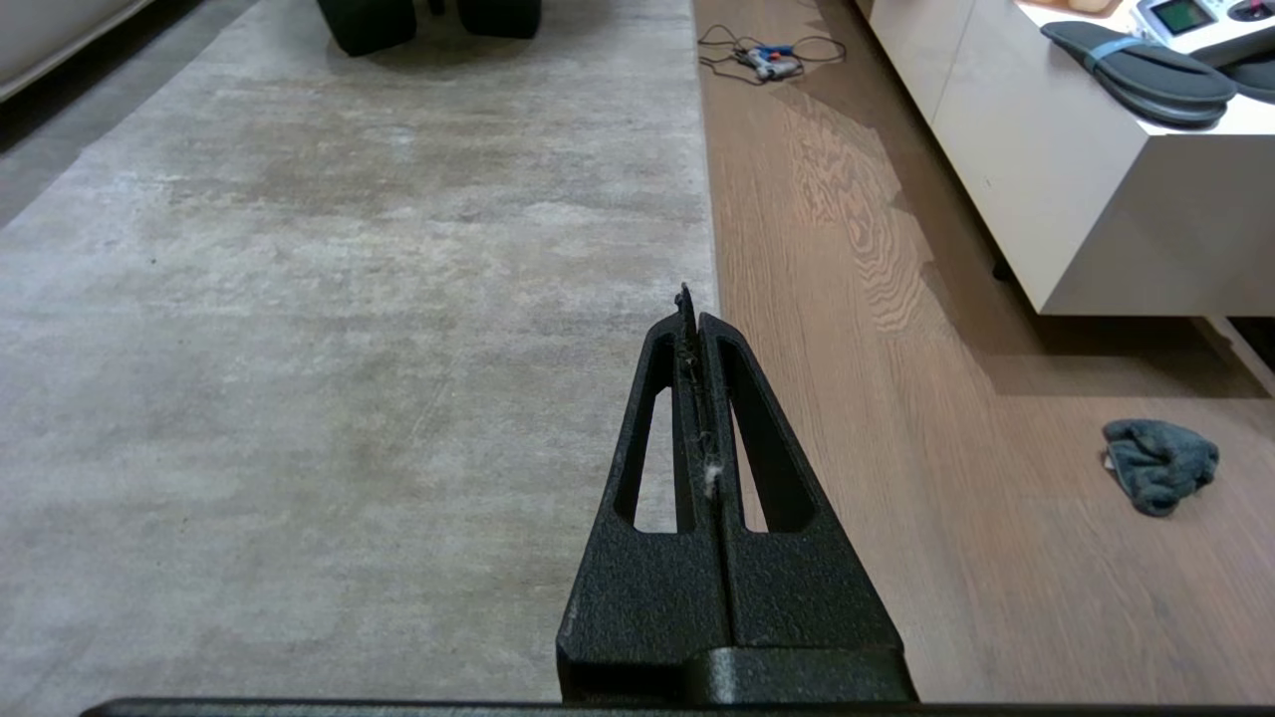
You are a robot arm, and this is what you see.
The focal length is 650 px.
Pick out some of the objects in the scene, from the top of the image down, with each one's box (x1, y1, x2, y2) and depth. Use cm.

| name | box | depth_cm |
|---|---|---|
| white cabinet | [871, 0, 1275, 316] | 84.7 |
| blue and grey clamp | [746, 47, 801, 81] | 174.7 |
| dark grey cloth | [1103, 419, 1219, 517] | 87.0 |

